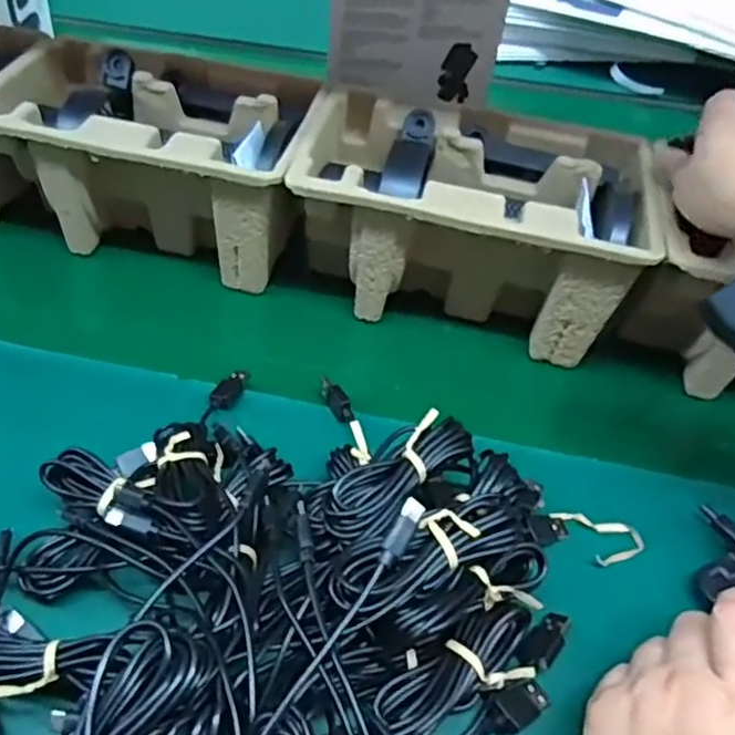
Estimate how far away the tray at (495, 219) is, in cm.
47.9
